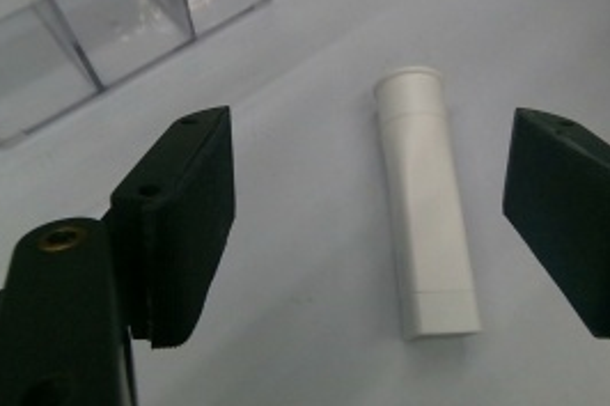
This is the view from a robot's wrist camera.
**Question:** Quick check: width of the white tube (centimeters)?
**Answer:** about 2.1cm

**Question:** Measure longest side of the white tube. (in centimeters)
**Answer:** about 8.8cm

